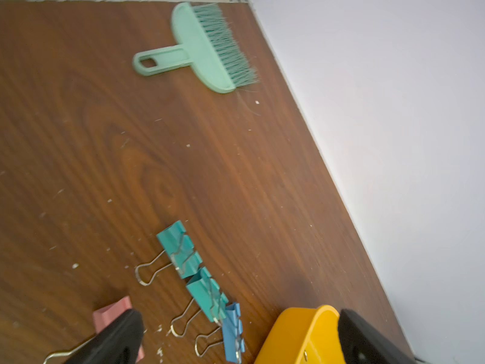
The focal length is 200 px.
Cropping in from just one edge, from which edge, bottom or top, would the green hand brush at [205, 49] survive longer than the teal binder clip at [177, 244]? bottom
Suppose a haze effect is added that grows stronger toward the bottom of the picture; which of the teal binder clip at [177, 244] or the green hand brush at [205, 49] looks hazier? the teal binder clip
